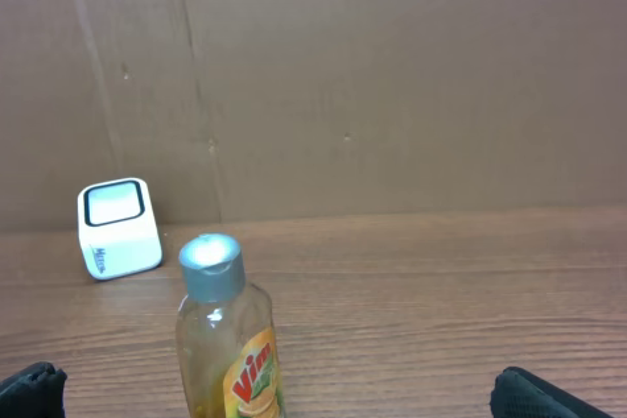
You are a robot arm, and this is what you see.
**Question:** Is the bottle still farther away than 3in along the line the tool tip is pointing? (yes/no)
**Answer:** yes

